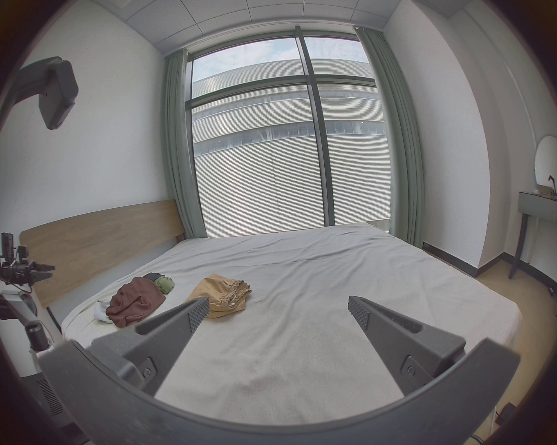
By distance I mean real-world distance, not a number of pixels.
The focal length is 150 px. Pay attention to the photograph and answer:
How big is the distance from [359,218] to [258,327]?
143.5 cm

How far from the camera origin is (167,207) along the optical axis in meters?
1.337

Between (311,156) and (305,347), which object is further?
(311,156)

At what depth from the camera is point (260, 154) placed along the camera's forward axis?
147.4 centimetres

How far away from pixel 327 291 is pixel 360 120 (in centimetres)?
166.3

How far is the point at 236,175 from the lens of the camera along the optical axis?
1.520m

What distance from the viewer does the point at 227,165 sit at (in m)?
1.503

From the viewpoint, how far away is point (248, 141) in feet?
4.759

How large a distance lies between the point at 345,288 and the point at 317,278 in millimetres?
140

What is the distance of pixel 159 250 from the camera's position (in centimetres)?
114.9

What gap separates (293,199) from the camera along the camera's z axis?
5.109 ft

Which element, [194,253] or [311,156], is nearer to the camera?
[194,253]

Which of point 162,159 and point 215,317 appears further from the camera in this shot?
point 162,159

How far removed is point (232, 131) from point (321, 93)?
3.402 feet

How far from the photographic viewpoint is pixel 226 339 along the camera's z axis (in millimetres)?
371

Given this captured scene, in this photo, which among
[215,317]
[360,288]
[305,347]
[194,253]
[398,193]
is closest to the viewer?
[305,347]

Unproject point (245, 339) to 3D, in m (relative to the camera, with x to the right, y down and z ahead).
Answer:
(-0.095, 0.344, 0.367)

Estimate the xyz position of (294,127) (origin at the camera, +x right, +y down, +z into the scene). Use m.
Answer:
(0.175, -0.994, 1.408)

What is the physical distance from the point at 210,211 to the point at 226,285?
4.015 ft

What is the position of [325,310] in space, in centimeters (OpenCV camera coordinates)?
(15.8, 29.0, 44.3)

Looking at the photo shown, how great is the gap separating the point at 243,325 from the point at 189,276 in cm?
51.2

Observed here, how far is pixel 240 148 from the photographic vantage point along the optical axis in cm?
146.5

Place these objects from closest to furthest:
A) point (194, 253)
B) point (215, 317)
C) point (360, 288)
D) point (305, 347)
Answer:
1. point (305, 347)
2. point (215, 317)
3. point (360, 288)
4. point (194, 253)
